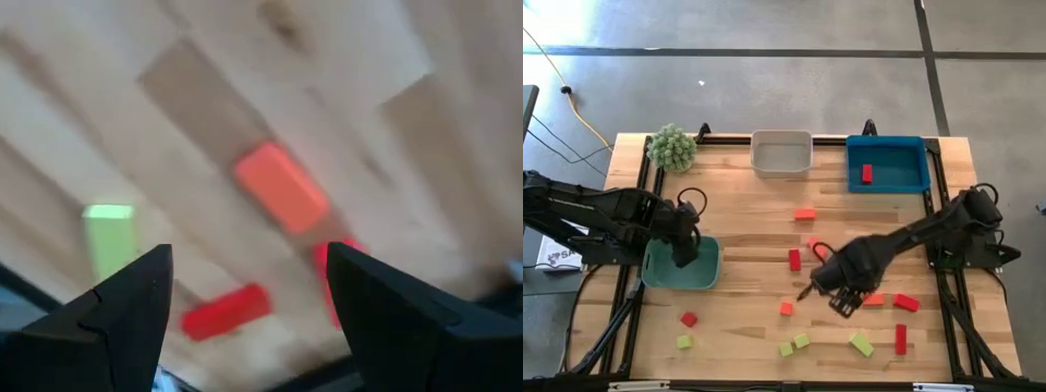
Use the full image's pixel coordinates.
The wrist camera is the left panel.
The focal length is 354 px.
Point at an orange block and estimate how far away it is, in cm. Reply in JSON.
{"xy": [279, 188], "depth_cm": 22.0}
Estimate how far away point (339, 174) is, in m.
0.232
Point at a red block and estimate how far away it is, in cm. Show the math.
Position in the image: (225, 311)
Opposite edges: (183, 331), (267, 296)
Size in pixels = sqrt((267 - 183)^2 + (331 - 296)^2) = 91 px
Real size: about 8.0 cm
Distance = focal length * real size / size in pixels = 354 * 8.0 / 91 = 31.1 cm
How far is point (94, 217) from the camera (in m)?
0.236
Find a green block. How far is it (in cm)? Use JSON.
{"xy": [110, 233], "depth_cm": 24.3}
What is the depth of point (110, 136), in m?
0.218
